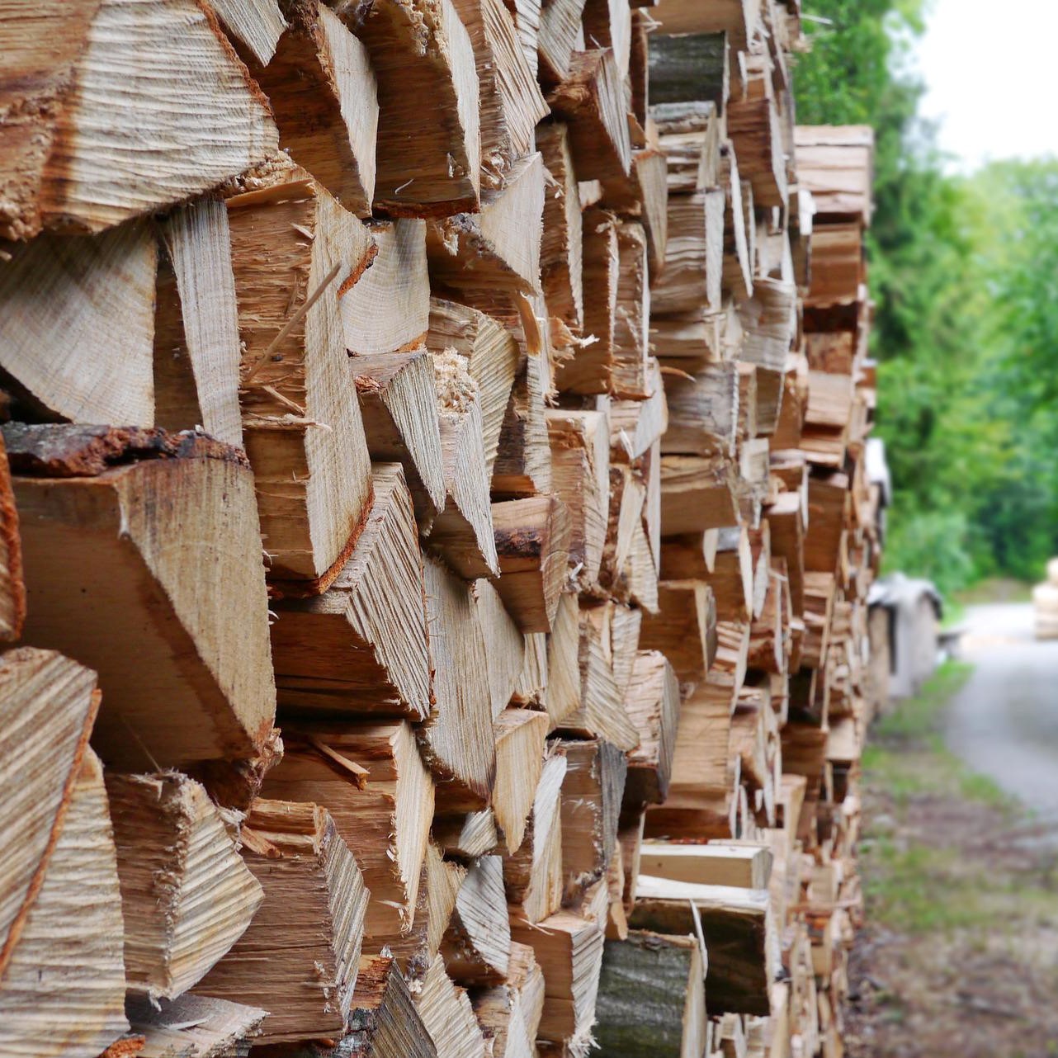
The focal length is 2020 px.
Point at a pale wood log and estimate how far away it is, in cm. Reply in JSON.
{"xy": [299, 375], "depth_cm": 90.8}
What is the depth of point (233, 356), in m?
0.89
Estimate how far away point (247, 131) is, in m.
0.85
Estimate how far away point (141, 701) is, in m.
0.83
